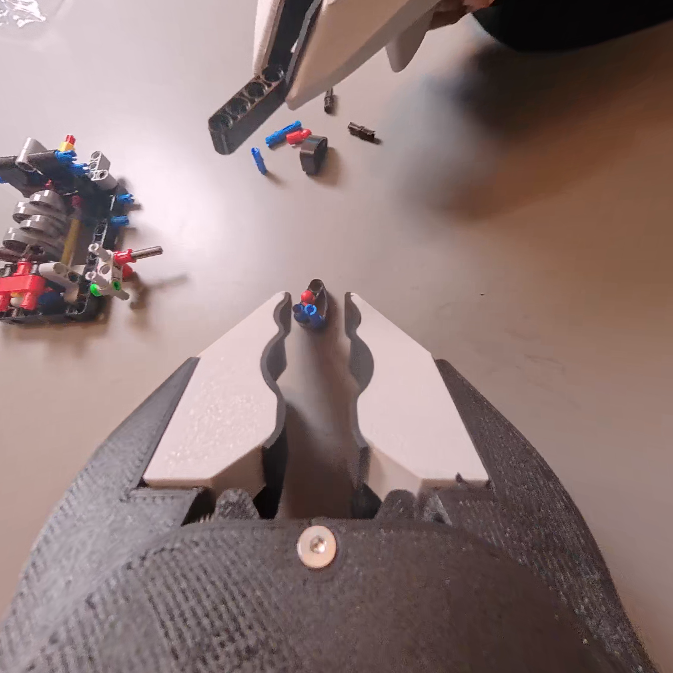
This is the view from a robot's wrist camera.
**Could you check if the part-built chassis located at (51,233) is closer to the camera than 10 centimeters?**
nope

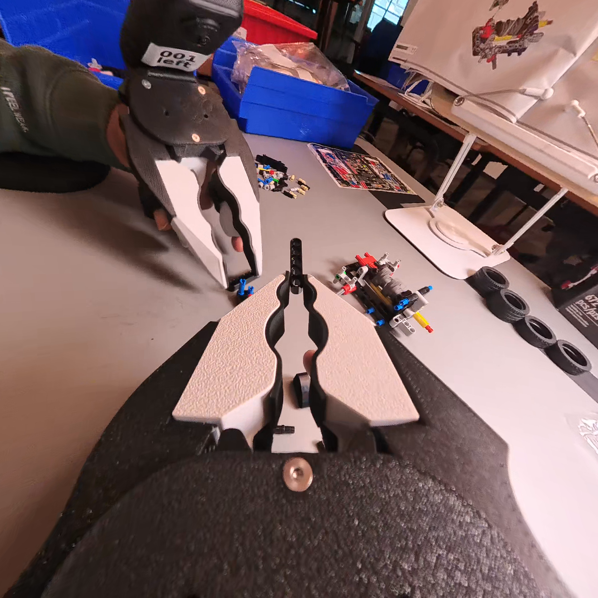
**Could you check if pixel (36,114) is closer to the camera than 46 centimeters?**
yep

